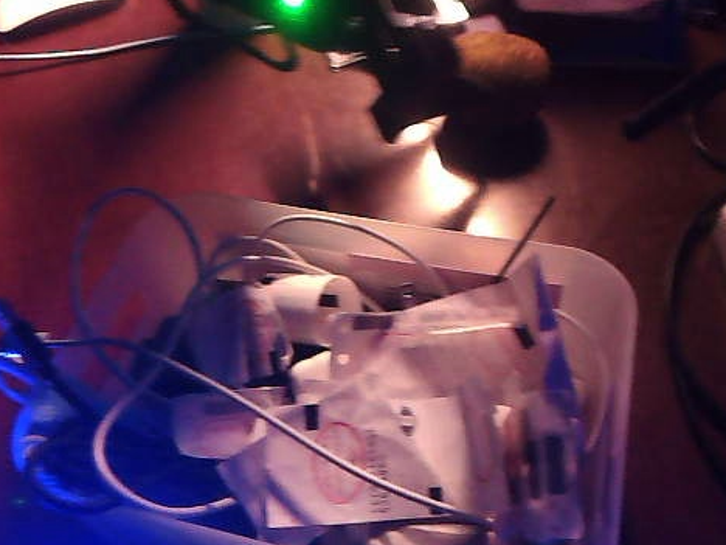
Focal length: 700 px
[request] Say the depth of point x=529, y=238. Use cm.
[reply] 41.1 centimetres
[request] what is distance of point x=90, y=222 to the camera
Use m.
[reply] 0.452 metres
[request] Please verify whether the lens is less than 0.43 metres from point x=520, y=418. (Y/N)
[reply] Y
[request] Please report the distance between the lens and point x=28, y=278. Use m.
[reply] 0.429 metres
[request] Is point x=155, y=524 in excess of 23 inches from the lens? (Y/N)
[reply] N
